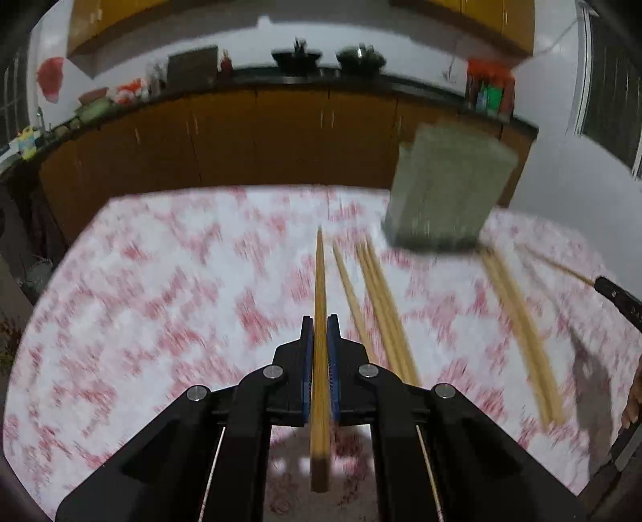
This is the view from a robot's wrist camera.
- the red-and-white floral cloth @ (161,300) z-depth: 204 mm
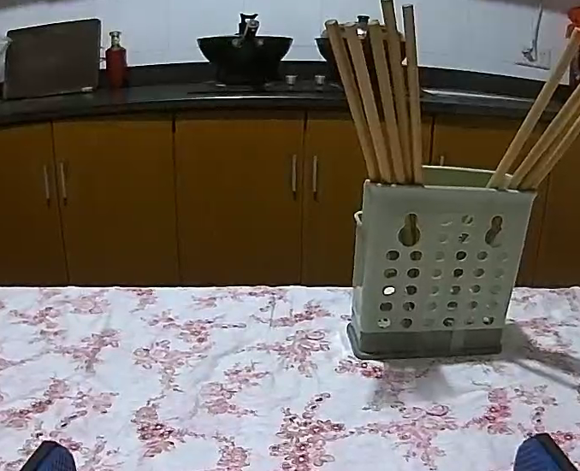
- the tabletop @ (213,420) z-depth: 335 mm
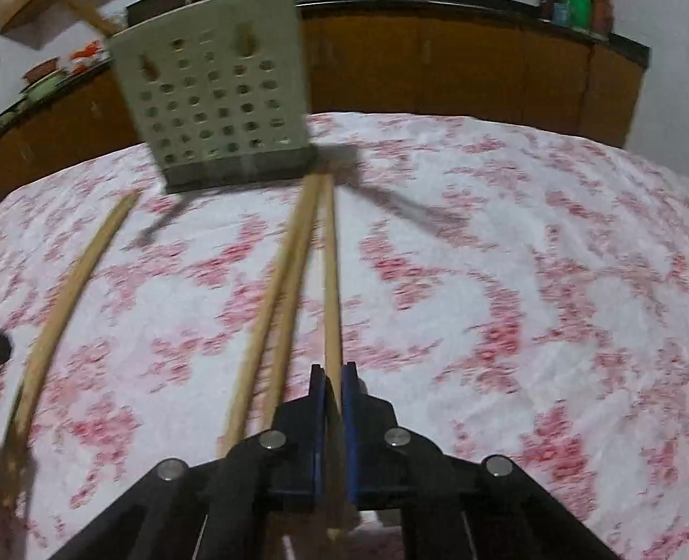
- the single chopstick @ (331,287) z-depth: 165 mm
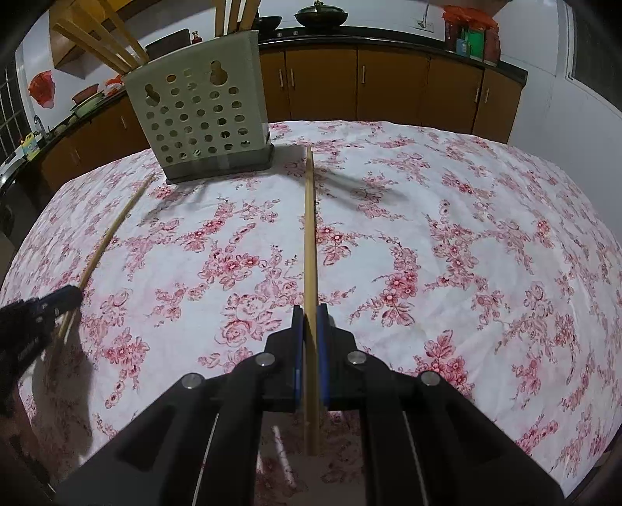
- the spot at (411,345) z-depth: 118 mm
